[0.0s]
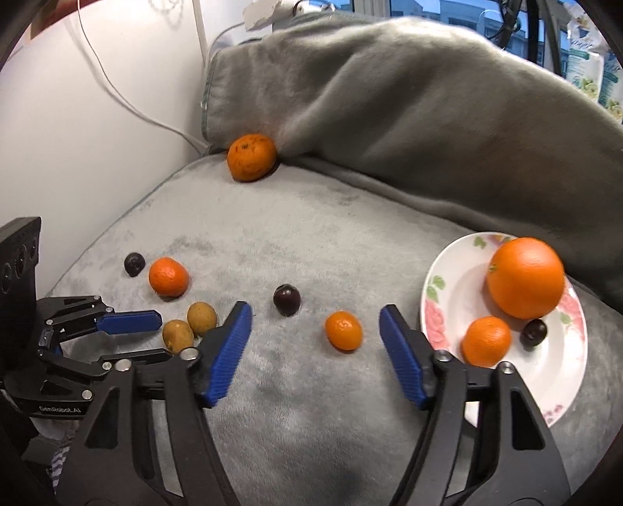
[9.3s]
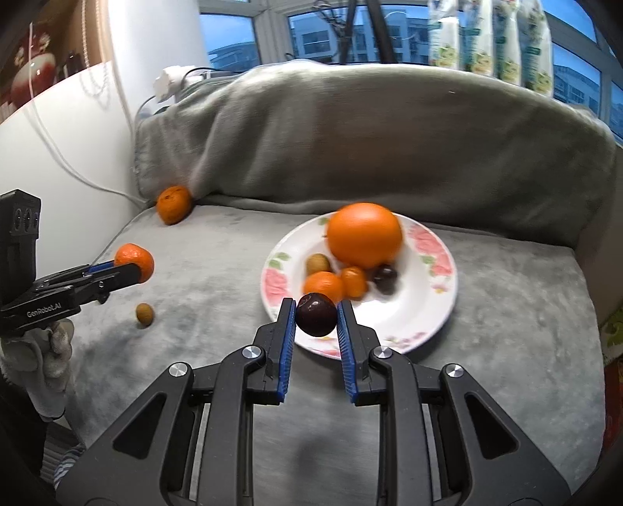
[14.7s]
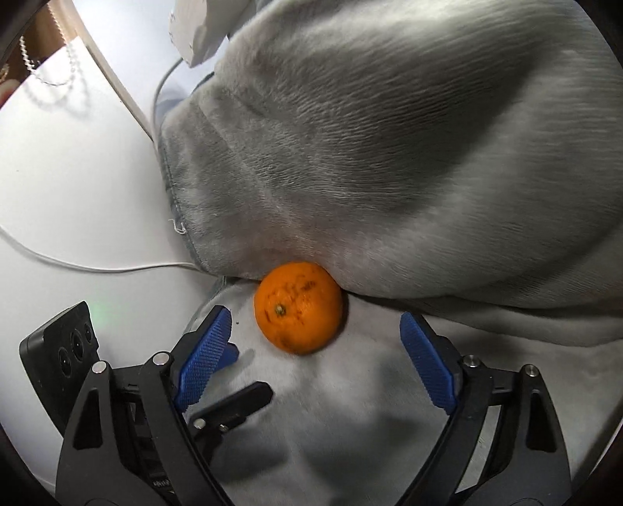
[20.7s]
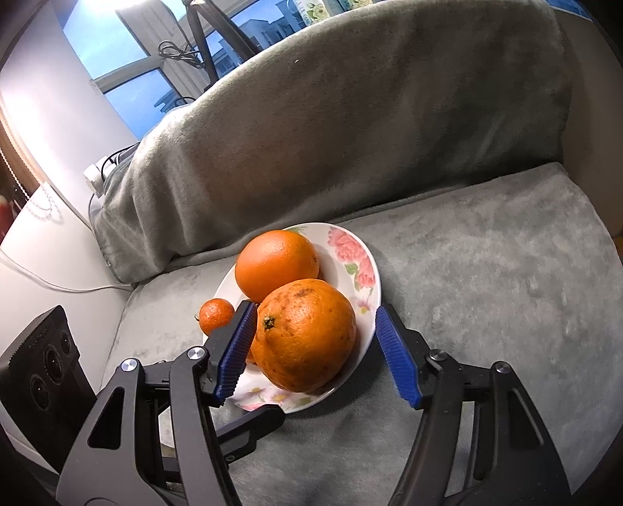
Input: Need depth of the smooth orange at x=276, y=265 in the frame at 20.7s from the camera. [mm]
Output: 185mm
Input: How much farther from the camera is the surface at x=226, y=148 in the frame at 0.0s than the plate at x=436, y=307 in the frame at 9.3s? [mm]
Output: 195mm
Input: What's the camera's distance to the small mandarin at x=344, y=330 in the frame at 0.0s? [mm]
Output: 152mm
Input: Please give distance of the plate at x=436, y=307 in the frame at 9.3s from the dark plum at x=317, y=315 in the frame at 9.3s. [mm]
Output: 117mm
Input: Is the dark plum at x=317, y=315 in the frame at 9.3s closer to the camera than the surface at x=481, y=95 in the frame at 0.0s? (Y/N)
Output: Y
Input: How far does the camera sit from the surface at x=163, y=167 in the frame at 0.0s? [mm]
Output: 357mm
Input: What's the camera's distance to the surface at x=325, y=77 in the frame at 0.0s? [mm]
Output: 215mm
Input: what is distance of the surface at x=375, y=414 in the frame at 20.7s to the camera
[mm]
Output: 127mm
